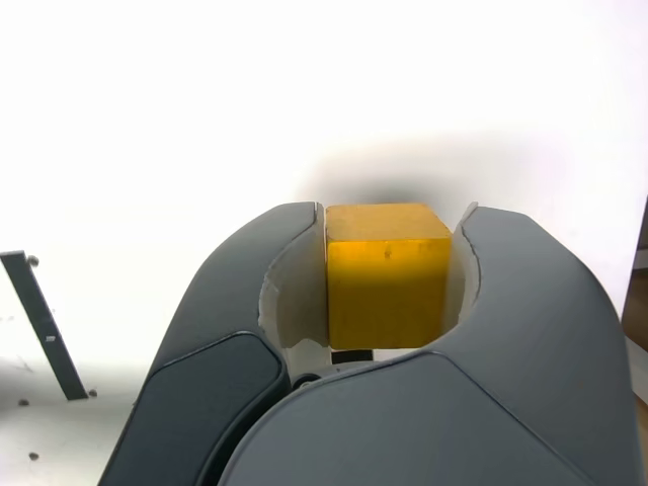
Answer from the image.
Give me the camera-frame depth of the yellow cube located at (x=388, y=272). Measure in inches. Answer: About 4.6 in from the camera.
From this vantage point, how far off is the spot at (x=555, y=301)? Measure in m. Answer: 0.072 m or so.
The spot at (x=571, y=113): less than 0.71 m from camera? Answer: Yes
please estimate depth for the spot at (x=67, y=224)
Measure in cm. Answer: I'd estimate 30.3 cm.
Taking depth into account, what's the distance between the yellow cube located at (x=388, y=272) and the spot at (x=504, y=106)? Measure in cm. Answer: Roughly 23.0 cm in a straight line.
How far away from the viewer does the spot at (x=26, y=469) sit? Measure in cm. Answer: Roughly 39.2 cm from the viewpoint.
